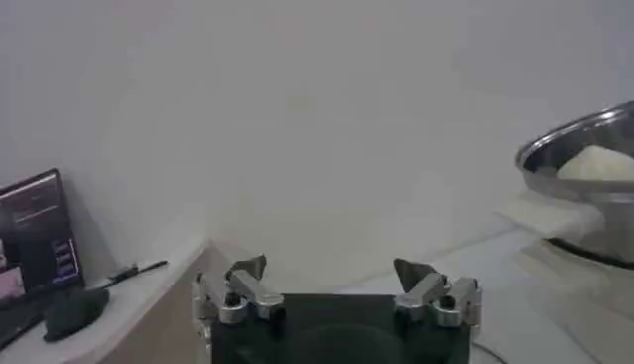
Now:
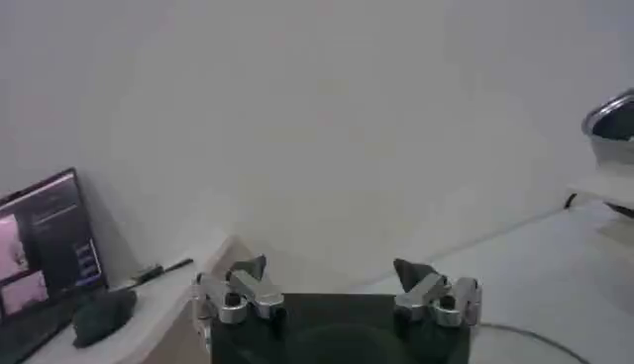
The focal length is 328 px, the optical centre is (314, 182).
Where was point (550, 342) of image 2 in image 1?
[486, 349]
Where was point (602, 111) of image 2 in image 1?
[536, 144]
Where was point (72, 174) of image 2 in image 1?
[55, 174]
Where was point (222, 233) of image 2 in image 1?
[199, 238]
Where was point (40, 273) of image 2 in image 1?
[17, 270]
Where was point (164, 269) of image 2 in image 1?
[140, 270]
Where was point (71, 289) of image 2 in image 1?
[48, 286]
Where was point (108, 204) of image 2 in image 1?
[89, 204]
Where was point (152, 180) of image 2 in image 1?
[133, 184]
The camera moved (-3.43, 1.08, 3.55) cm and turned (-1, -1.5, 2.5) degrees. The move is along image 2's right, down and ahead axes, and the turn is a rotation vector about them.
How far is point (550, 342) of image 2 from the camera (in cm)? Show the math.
In image 1: (486, 349)
Lens distortion: small
Corrected for the turn = (486, 349) rotated by (1, 1.5, -2.5) degrees = (503, 336)
Shift in x = 503 - 550 = -47 px
Pixels from centre = 503 - 314 = 189 px
Depth = (focal length * move right - pixels from centre * move ahead) / shift = (328 * (-3.43) - 189 * 3.55) / (-47) = (-1125.04 - 670.95) / (-47) = -1795.99 / (-47) = 38.2 cm
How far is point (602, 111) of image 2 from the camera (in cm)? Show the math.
In image 1: (536, 144)
Lens distortion: small
Corrected for the turn = (536, 144) rotated by (1, 1.5, -2.5) degrees = (547, 127)
Shift in x = 547 - 602 = -55 px
Pixels from centre = 547 - 314 = 233 px
Depth = (focal length * move right - pixels from centre * move ahead) / shift = (328 * (-3.43) - 233 * 3.55) / (-55) = (-1125.04 - 827.15) / (-55) = -1952.19 / (-55) = 35.5 cm
